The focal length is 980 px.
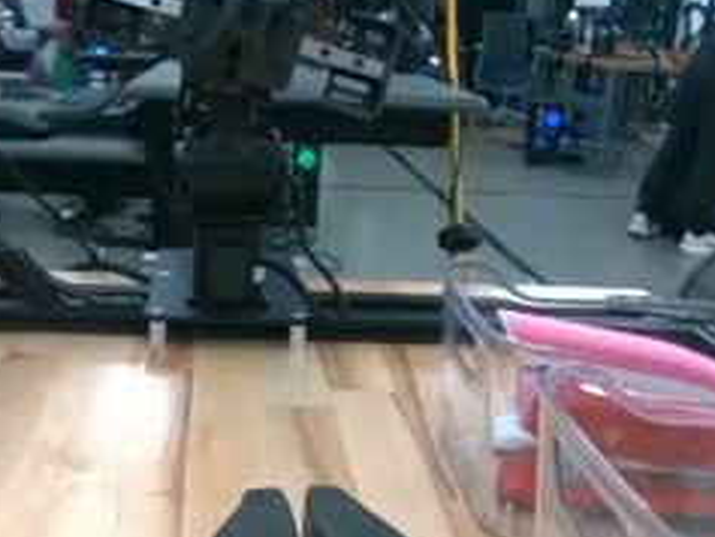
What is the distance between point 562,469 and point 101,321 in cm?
45.3

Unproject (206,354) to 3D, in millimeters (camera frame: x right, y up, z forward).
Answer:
(-113, -64, 717)

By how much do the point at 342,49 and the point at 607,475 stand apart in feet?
1.093

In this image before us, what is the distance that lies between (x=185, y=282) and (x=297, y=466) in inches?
11.45

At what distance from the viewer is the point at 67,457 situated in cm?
53.4

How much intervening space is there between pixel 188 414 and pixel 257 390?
64mm

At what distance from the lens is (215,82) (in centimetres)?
58.5

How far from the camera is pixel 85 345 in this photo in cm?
71.9

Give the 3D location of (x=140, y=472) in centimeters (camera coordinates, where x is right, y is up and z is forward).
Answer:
(-12.0, -11.2, 52.2)

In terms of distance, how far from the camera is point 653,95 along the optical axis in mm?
5478

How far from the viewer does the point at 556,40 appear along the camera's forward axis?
5.486m

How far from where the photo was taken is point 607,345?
1.910 ft

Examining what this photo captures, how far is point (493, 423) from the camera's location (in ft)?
1.602

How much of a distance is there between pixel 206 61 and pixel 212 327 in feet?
0.819

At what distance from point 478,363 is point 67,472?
226 mm

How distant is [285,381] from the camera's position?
675 millimetres

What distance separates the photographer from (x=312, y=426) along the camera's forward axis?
0.603 metres

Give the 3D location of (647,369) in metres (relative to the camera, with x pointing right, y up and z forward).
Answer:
(0.160, -0.059, 0.579)
